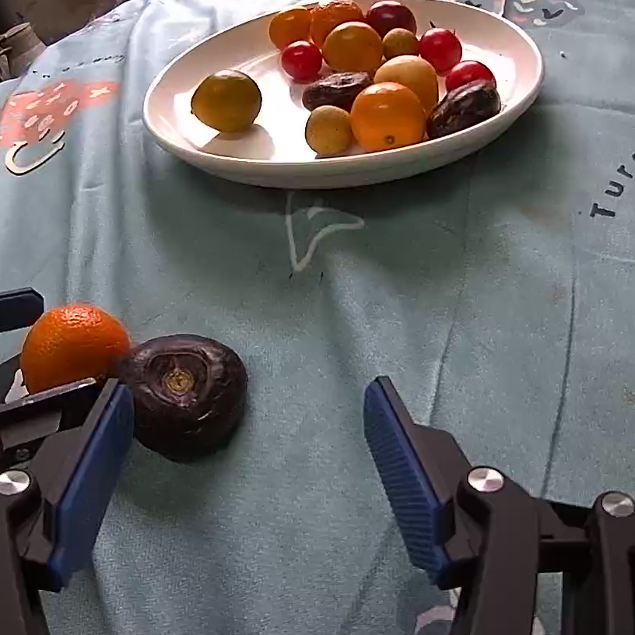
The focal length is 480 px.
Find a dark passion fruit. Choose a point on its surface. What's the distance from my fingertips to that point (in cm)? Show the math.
Where the fingertips would meet: pixel (256, 398), depth ≈ 12.9 cm
Dark passion fruit: pixel (185, 398), depth ≈ 14.9 cm
Forward = object depth - fingertip depth = 14.9 - 12.9 = 2.0 cm
Right of the fingertips ≈ -2.3 cm
Down from the fingertips ≈ 0.6 cm
Straight-line distance = √(forward² + right² + down²) = √(2.0² + (-2.3)² + 0.6²) = 3.1 cm
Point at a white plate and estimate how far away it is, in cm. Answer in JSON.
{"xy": [524, 86], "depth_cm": 21.4}
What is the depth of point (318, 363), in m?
0.168
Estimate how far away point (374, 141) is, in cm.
22.1
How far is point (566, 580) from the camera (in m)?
0.061
